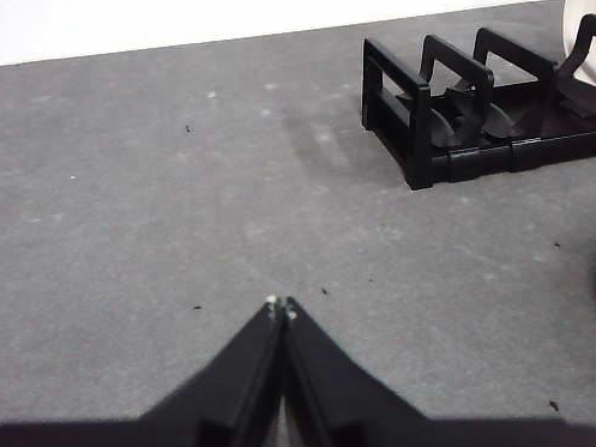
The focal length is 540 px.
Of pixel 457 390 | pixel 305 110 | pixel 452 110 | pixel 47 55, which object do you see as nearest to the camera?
pixel 457 390

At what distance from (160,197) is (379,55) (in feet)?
0.677

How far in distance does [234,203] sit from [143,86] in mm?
278

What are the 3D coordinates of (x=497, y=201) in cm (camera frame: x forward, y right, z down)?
(38.0, 13.7, -1.5)

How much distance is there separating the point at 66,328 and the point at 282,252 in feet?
0.435

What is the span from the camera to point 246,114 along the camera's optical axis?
523 millimetres

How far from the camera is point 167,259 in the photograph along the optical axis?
0.345m

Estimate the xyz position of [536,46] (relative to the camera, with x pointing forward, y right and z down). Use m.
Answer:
(0.642, 0.278, -0.208)

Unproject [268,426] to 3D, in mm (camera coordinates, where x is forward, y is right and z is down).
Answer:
(107, -6, 39)

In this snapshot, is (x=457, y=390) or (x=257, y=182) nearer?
(x=457, y=390)

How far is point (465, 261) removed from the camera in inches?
13.03

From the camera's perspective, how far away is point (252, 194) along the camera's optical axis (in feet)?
1.321

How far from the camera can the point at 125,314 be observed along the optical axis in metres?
0.307

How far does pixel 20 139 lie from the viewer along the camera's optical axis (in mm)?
501

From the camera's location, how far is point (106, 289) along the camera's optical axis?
0.324m

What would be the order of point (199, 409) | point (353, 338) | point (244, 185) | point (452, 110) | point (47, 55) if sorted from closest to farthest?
point (199, 409) < point (353, 338) < point (244, 185) < point (452, 110) < point (47, 55)

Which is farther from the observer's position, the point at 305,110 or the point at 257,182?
the point at 305,110

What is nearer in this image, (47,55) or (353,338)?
(353,338)

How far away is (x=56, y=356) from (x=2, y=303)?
63 millimetres

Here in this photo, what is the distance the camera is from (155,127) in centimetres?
50.9

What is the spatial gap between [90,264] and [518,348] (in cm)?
25.3

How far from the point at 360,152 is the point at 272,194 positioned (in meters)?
0.093

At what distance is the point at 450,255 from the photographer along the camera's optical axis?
0.337 m
